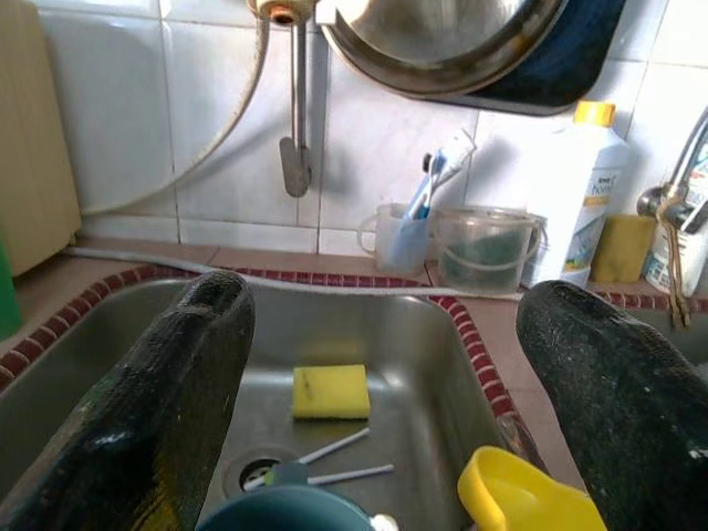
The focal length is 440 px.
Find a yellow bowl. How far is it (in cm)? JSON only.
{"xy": [507, 495], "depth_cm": 20.1}
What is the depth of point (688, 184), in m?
0.55
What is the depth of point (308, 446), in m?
0.51
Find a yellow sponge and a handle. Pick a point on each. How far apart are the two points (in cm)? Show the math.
Yellow sponge: pixel (325, 392), depth ≈ 55.3 cm
Handle: pixel (367, 221), depth ≈ 60.2 cm
Offset across the image ≈ 22.4 cm
Depth offset = 60.2 − 55.3 = 4.9 cm
Distance = √(offset across the image² + depth offset²) = √(22.4² + 4.9²) = 22.9 cm
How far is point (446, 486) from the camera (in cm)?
45.2
